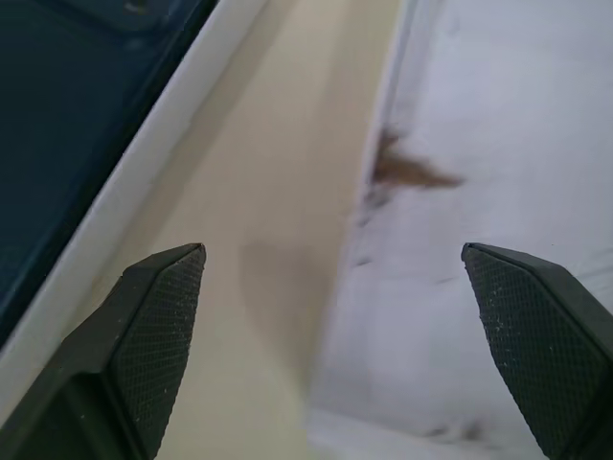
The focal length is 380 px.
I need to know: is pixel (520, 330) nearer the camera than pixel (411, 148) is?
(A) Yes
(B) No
(A)
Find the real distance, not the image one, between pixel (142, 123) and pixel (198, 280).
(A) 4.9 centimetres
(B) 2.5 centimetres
(A)
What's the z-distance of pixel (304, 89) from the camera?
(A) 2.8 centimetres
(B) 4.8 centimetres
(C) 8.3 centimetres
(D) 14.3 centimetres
(D)
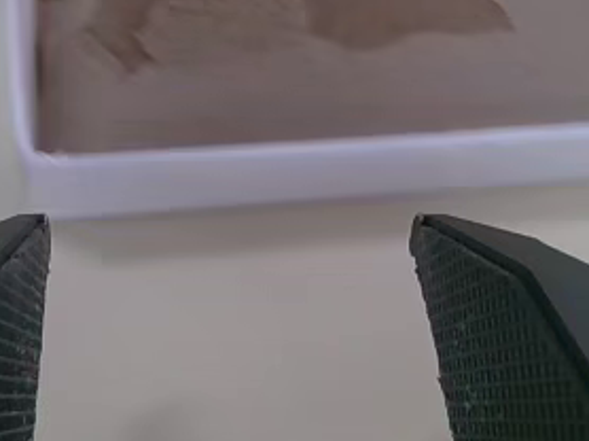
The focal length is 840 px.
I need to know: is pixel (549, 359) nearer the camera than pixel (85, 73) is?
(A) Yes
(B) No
(A)
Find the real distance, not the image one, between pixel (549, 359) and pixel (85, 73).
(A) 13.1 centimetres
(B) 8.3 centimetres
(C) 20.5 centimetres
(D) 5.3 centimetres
(A)
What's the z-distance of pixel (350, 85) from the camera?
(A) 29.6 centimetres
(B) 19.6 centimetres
(B)
